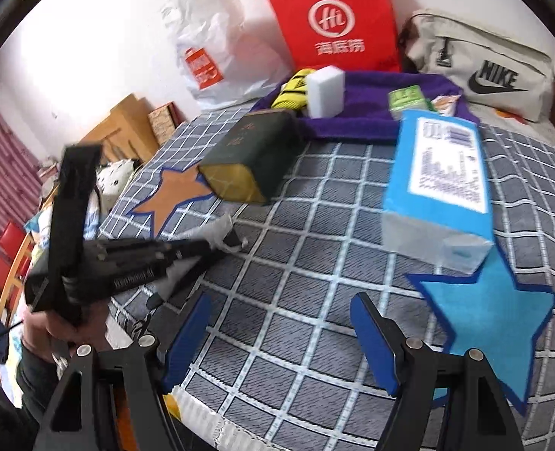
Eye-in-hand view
Input: What's farther from the viewpoint: point (457,125) or point (255,394)?
Output: point (457,125)
Input: Compare the depth of point (258,142) and point (154,129). Which is farther?
Output: point (154,129)
Input: Q: distance between point (253,423) and point (244,36), in centimeters? Digits only.
Output: 58.9
Input: How far is point (457,125) from point (125,159), in centimeters? Digits only.
Output: 141.5
